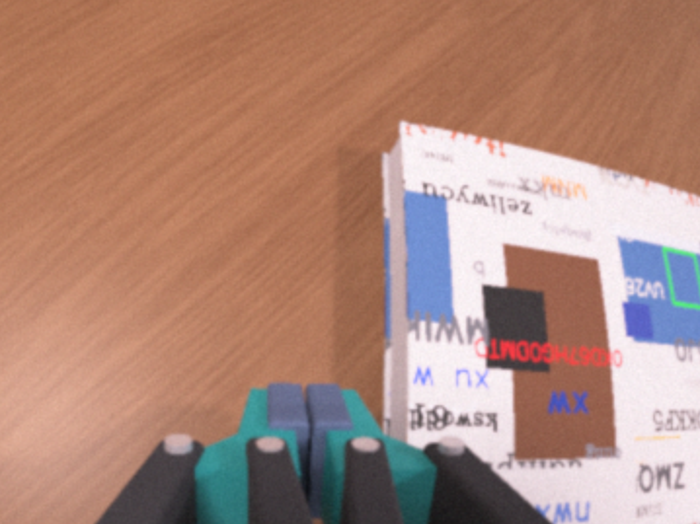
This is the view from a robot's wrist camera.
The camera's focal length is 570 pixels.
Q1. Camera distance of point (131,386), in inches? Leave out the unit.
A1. 5.4

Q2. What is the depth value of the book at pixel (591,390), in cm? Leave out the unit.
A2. 15.4

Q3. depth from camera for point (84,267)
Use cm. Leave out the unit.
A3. 14.7

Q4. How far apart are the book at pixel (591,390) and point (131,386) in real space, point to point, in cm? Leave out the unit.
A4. 13.0

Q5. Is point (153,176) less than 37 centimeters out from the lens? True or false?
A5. True.

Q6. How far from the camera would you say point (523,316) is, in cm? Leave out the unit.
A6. 15.6

